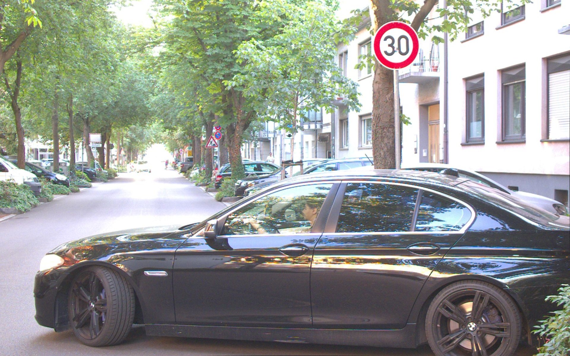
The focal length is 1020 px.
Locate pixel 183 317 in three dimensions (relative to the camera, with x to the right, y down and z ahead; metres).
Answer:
(-0.77, 1.10, 7.87)

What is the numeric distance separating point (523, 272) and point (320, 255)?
1.48 metres

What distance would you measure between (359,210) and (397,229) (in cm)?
120

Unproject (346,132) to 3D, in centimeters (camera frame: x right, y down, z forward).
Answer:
(322, -211, 5188)

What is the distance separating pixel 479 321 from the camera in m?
7.23

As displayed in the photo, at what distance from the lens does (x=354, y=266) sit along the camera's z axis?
7.49 meters

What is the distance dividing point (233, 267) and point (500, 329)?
203 centimetres

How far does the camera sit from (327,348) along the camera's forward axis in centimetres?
759

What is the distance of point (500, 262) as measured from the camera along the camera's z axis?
7.17 m

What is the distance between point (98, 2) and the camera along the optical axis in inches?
1436

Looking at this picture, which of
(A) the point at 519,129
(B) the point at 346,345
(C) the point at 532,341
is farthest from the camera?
(A) the point at 519,129

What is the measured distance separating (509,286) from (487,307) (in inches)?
8.5

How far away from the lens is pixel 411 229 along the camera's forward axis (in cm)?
901

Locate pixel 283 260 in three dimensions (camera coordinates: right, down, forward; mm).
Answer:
(6, 637, 7612)

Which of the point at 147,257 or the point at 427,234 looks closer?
the point at 427,234

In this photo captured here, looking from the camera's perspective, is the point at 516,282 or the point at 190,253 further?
the point at 190,253

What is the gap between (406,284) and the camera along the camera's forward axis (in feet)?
23.8

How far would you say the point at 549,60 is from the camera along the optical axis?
23.8 m

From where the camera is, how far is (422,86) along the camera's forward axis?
36.3 meters

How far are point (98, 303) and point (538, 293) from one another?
3524 millimetres

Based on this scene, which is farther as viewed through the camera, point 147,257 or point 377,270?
point 147,257

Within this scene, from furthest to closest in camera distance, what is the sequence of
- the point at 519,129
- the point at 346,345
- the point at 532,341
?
the point at 519,129, the point at 346,345, the point at 532,341

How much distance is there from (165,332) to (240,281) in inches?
31.4
